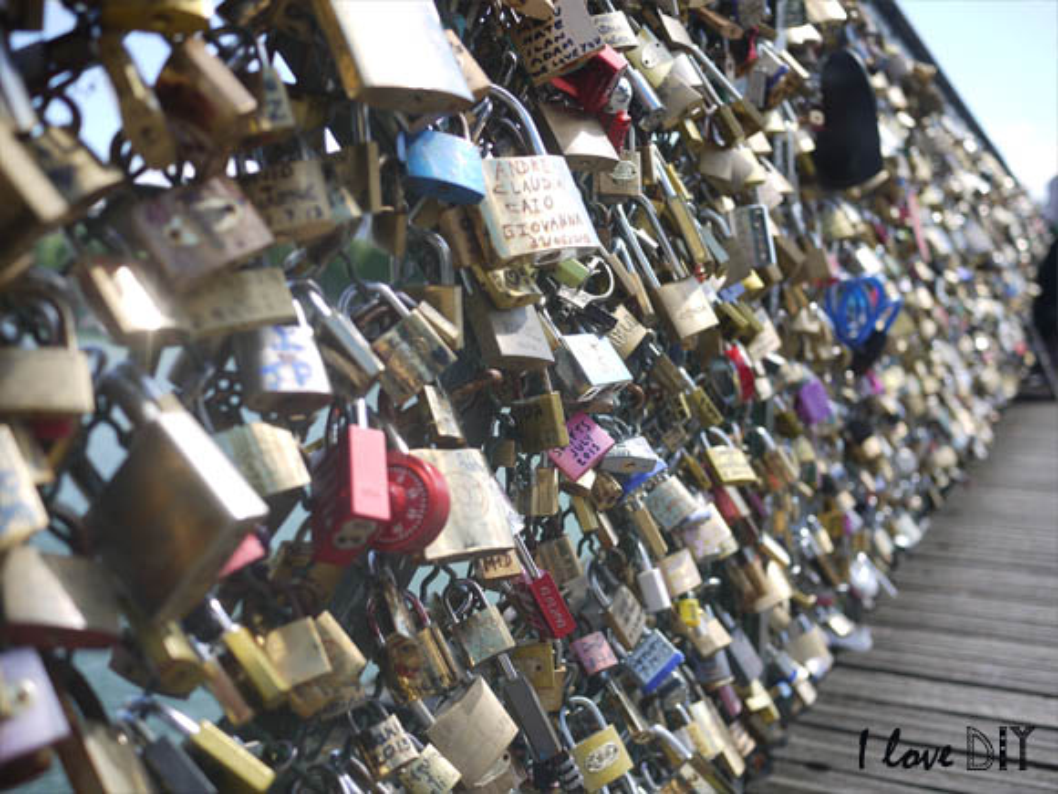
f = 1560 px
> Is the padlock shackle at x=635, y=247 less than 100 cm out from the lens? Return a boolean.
true
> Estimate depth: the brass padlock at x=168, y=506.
The camera is 51.9 cm from the brass padlock at x=168, y=506.
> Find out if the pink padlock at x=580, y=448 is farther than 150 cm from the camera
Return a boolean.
false
